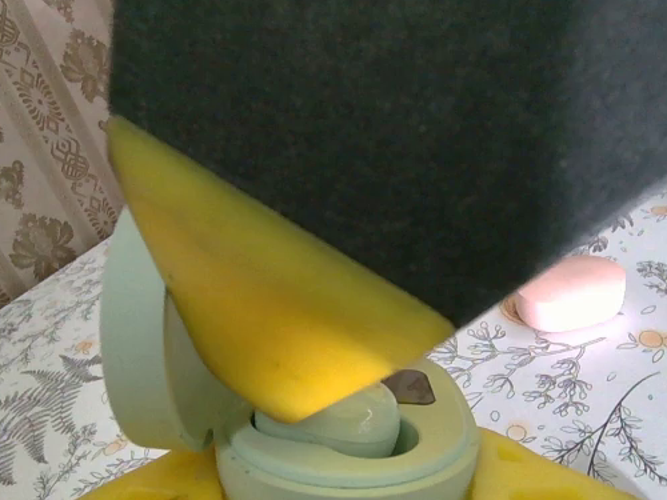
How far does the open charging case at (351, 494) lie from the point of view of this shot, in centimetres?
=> Approximately 5.9 cm.
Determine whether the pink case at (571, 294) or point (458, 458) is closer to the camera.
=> Point (458, 458).
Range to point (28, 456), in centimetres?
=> Approximately 30.1 cm.
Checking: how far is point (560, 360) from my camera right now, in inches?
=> Approximately 10.6 in.
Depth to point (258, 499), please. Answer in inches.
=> Approximately 2.5 in.
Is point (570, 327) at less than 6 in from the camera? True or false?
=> False.
